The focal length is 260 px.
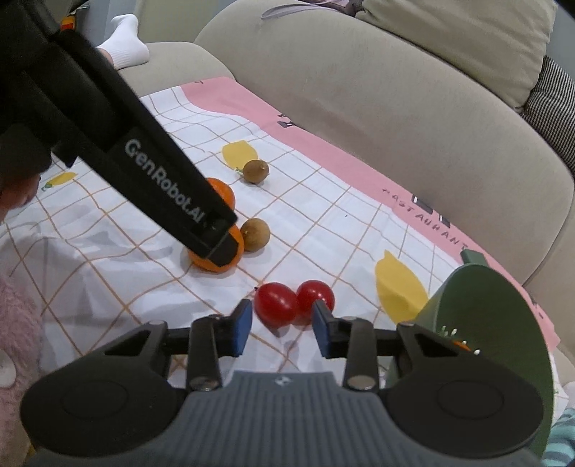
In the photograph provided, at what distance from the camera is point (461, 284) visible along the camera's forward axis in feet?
0.592

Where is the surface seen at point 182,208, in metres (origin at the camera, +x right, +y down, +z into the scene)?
(-0.030, -0.010, 0.075)

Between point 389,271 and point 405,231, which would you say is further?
point 405,231

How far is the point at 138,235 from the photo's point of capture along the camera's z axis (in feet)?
0.663

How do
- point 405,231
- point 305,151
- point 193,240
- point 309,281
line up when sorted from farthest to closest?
1. point 305,151
2. point 405,231
3. point 309,281
4. point 193,240

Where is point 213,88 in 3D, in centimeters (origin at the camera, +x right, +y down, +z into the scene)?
(-13.8, -30.4, 46.0)

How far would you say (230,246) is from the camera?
14.1cm

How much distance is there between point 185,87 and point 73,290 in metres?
0.428

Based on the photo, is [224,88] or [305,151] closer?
[305,151]

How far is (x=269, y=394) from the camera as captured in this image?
0.050 meters

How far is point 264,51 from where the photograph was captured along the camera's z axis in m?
0.477

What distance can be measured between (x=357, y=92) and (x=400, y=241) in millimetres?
302

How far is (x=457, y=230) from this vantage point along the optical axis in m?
0.388

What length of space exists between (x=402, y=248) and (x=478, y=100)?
1.144 feet

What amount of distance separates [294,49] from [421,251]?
45.8 centimetres

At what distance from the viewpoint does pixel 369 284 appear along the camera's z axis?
9.34 inches

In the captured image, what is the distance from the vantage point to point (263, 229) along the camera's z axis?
22.0 centimetres

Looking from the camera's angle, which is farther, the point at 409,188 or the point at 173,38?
the point at 173,38

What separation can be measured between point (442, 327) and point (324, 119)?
40.6cm

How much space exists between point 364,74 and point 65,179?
0.500 metres

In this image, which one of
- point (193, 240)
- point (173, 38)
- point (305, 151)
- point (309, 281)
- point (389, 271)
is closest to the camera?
point (193, 240)

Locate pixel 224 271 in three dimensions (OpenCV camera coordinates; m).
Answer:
(-0.044, 0.022, 0.199)

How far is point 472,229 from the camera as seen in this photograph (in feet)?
1.309
